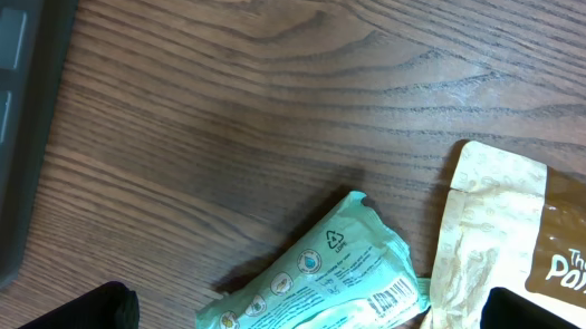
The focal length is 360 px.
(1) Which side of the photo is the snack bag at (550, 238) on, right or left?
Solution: right
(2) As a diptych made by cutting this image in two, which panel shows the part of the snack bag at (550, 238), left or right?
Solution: right
